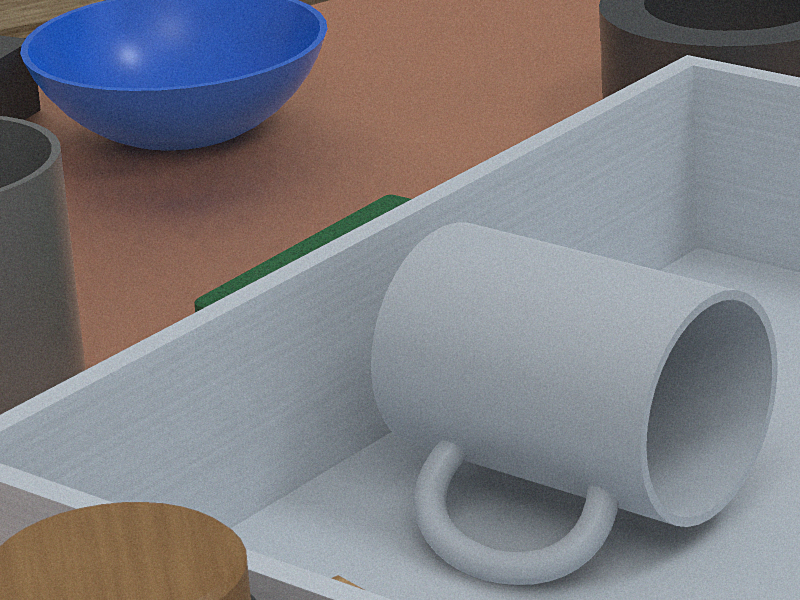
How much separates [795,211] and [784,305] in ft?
0.126

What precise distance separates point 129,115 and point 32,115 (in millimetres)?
97

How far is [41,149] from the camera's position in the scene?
3.565 ft

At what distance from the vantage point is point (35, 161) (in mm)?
1093

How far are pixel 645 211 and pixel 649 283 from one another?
0.199 metres

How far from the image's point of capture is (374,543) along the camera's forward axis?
97.1 centimetres

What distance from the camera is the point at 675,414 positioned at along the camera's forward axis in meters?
0.984

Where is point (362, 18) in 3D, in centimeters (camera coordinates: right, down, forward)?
(-1.7, -12.9, 144.1)

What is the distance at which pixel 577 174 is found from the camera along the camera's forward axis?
43.10 inches

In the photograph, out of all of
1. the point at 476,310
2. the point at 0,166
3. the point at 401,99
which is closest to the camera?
the point at 476,310

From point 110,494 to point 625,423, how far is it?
156mm

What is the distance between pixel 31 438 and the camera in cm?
90.6

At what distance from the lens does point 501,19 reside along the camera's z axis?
1428mm

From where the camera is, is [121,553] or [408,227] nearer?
[121,553]

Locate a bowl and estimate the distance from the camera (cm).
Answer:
(174, 59), 136.4 cm

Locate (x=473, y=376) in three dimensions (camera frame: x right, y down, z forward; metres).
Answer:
(0.022, 0.023, 0.948)

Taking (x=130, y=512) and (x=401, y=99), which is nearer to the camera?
(x=130, y=512)

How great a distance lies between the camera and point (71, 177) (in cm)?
128.1
